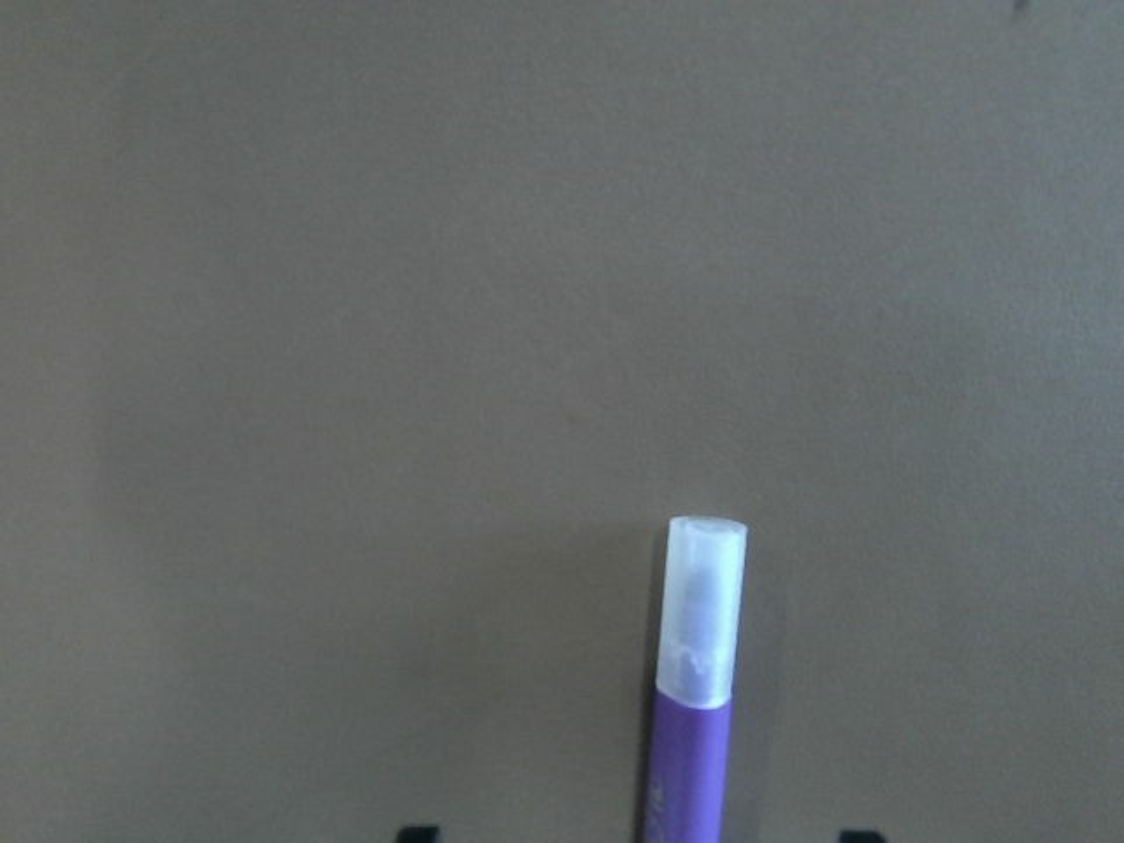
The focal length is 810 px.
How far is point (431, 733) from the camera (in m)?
0.17
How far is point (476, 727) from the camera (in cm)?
17.5
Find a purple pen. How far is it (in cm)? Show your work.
Pixel: (705, 545)
Endpoints: (657, 677), (730, 684)
Span in pixels = sqrt((730 - 657)**2 + (684 - 677)**2) = 73 px
Physical span ~ 1.5 cm
Depth = focal length * physical span / span in pixels = 810 * 1.5 / 73 = 16.6 cm
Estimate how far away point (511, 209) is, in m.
0.16
